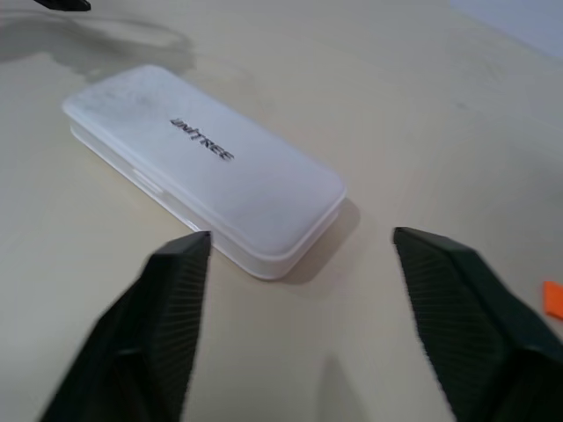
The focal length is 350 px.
The spot at pixel (170, 260) sits 3.0 inches from the camera.
The camera depth at the spot at pixel (427, 248) is 3.2 inches.
Between the spot at pixel (303, 231) and the spot at pixel (452, 249), the distance is 4.5 inches.
Taking depth into account, the spot at pixel (193, 315) and the spot at pixel (170, 260) are 0.6 inches apart.
Out of the spot at pixel (554, 286) and the spot at pixel (452, 249), closest to the camera is the spot at pixel (452, 249).
Checking the spot at pixel (193, 315) against the spot at pixel (303, 231), the farther from the camera turns out to be the spot at pixel (303, 231).
The Euclidean distance from the spot at pixel (554, 286) to the spot at pixel (176, 358) measures 10.1 inches.
The image puts the spot at pixel (176, 358) at a depth of 2.7 inches.
